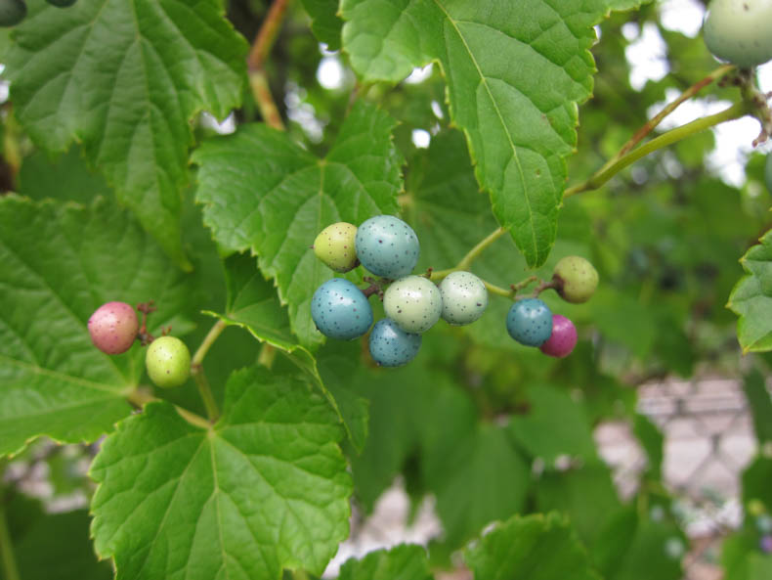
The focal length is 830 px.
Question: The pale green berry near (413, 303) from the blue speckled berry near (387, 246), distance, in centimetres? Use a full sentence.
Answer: The distance of the pale green berry near (413, 303) from the blue speckled berry near (387, 246) is about 0.7 cm.

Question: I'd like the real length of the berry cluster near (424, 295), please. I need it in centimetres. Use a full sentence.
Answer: The longest side of the berry cluster near (424, 295) is approximately 3.2 cm.

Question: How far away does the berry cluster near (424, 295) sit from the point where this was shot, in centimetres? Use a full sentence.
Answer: From where the picture was taken, the berry cluster near (424, 295) is about 9.7 cm away.

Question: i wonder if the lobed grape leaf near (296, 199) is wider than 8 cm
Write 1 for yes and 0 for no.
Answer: 0

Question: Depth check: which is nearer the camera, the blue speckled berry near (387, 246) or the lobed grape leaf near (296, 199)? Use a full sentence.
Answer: When the blue speckled berry near (387, 246) and the lobed grape leaf near (296, 199) are compared by distance to the camera, the closer is the blue speckled berry.

